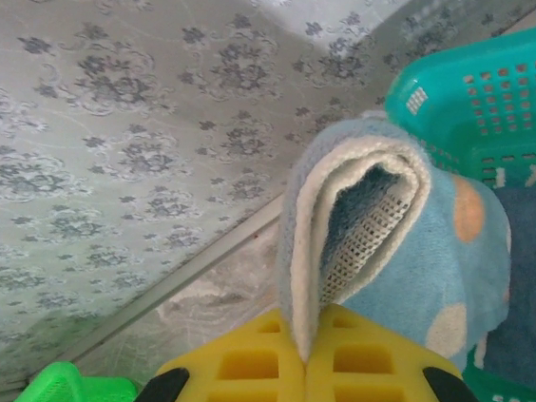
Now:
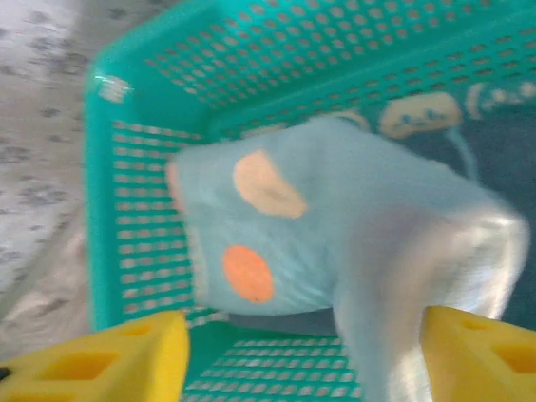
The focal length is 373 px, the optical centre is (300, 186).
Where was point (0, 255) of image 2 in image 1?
[184, 238]
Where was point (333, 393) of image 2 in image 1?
out of view
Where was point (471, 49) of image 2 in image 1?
out of view
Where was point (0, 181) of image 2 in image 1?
[228, 170]
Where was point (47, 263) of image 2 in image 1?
[226, 255]
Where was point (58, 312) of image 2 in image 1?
[233, 307]
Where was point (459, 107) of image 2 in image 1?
out of view
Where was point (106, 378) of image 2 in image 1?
on the gripper
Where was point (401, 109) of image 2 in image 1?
out of view
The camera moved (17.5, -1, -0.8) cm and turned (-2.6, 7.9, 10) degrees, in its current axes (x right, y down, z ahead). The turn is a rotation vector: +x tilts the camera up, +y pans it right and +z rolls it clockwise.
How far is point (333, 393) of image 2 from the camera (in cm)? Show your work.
Match in image 1: out of view, so can't triangulate
Depth: about 20.1 cm
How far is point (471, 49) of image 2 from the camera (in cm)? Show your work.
Match in image 1: out of view, so can't triangulate
Depth: about 24.5 cm
